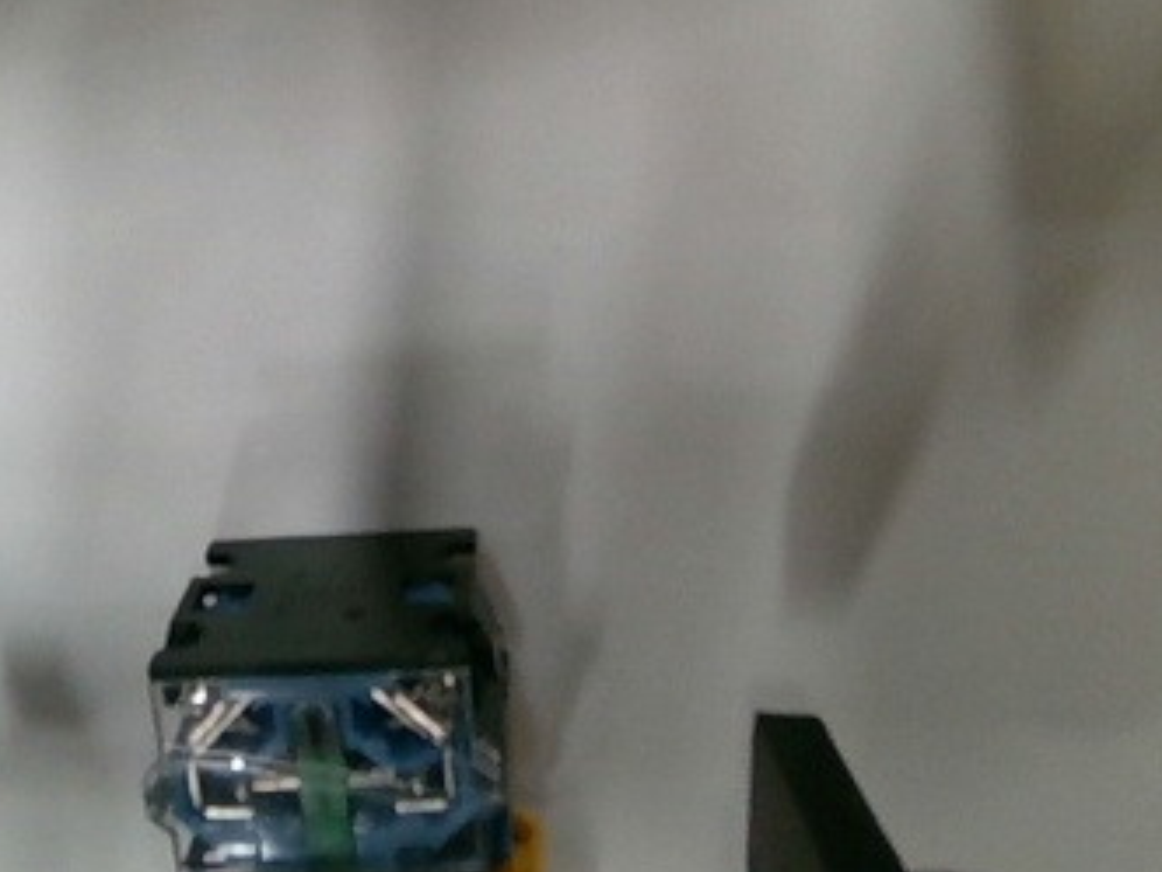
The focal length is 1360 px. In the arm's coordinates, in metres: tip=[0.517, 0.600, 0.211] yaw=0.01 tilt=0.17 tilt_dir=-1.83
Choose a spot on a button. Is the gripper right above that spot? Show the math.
Button: pixel (323, 754)
Going straight down, the gripper lands at: (364, 740)
Offset right in the picture ≈ -0.002 m
Offset up in the picture ≈ 0.014 m
Picture right, in the arm's axes = (cos(yaw), sin(yaw)) = (cos(0.01), sin(0.01)) = (1.000, 0.010)
Picture up, in the arm's axes = (-sin(yaw), cos(yaw)) = (-0.010, 1.000)
Move = offset right × picture right + offset up × picture up = -0.002 × (1.000, 0.010) + 0.014 × (-0.010, 1.000) = (-0.002, 0.014) m
Goal = tip + move = (0.517, 0.600) + (-0.002, 0.014) = (0.515, 0.614) m
Distance to move = √((-0.002)² + 0.014²) = 0.014 m
Lined up (within 0.02 m)? 0.014 < 0.02, so yes
